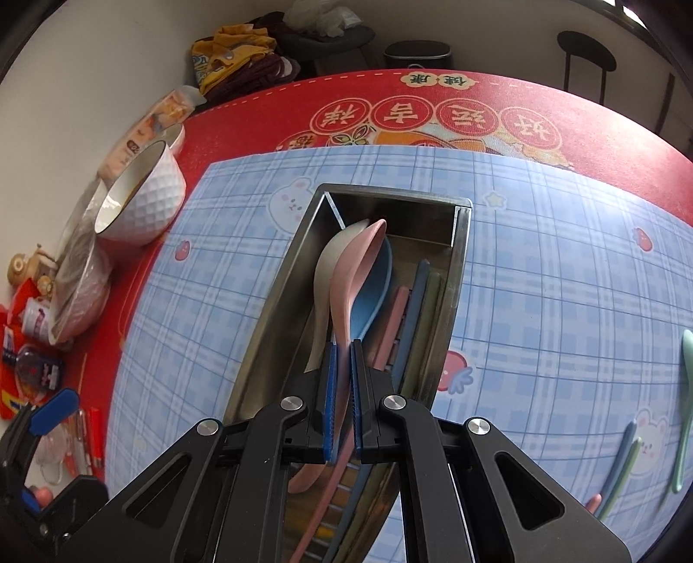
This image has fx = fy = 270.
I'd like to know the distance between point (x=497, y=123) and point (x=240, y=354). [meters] 0.318 m
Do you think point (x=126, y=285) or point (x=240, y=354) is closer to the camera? Point (x=240, y=354)
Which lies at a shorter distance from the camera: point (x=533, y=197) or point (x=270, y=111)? Point (x=533, y=197)
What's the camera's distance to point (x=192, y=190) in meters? 0.291 m
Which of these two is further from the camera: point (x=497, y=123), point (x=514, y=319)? Point (x=497, y=123)
